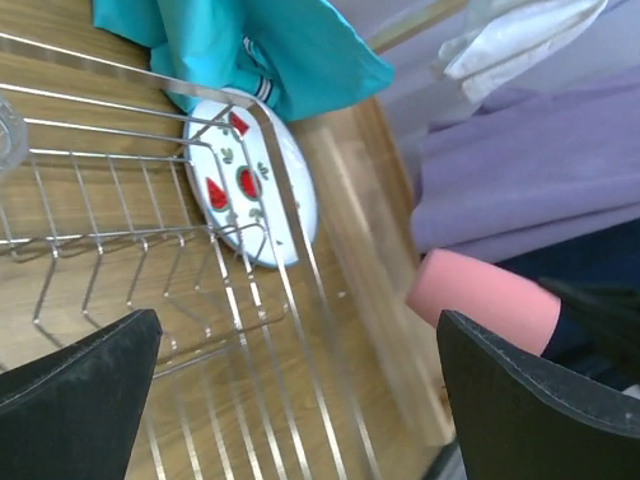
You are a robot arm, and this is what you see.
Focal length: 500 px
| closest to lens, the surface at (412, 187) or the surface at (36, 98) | The surface at (36, 98) |
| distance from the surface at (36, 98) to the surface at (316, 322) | 14.3 inches |
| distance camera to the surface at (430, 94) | 33.2 inches |
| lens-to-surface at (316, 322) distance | 23.2 inches |
